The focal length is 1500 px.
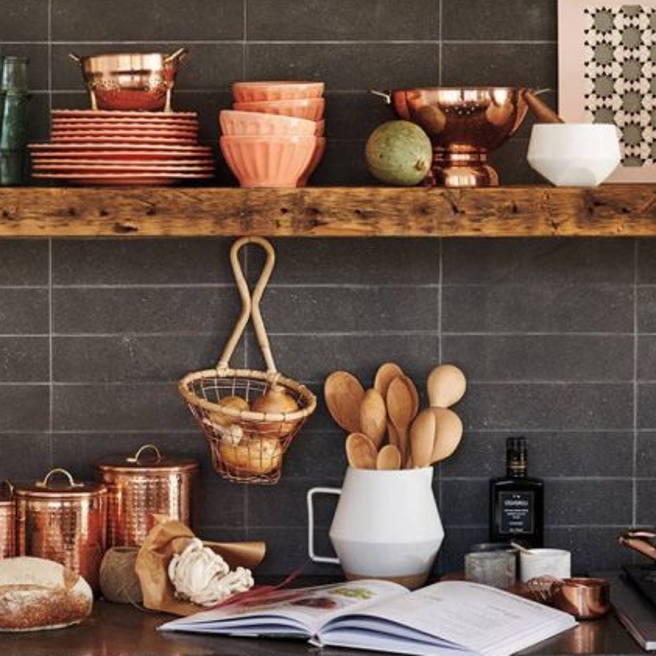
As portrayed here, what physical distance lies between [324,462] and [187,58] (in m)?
0.84

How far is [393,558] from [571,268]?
0.68 meters

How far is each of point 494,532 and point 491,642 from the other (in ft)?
1.79

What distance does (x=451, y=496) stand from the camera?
9.75 ft

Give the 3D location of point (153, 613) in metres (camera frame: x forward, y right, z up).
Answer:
(2.68, -0.31, -0.50)

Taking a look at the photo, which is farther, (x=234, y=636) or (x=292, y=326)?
(x=292, y=326)

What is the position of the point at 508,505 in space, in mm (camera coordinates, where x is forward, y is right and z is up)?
(2892, 347, -340)

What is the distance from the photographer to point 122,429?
2988mm

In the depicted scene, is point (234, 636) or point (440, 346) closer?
point (234, 636)

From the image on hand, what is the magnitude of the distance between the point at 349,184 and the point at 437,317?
312 millimetres

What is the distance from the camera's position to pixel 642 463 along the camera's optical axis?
2.97 metres

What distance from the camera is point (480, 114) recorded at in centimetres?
272

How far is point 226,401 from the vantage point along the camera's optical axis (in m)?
2.86

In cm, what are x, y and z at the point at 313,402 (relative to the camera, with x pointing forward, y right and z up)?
(287, -3, -14)

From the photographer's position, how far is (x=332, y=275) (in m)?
2.97

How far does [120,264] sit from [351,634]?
933mm

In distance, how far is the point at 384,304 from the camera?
117 inches

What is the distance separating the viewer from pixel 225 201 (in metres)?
2.60

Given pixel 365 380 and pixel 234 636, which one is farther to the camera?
pixel 365 380

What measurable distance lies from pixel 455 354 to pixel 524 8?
69 cm

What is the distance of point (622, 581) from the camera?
2.82 meters
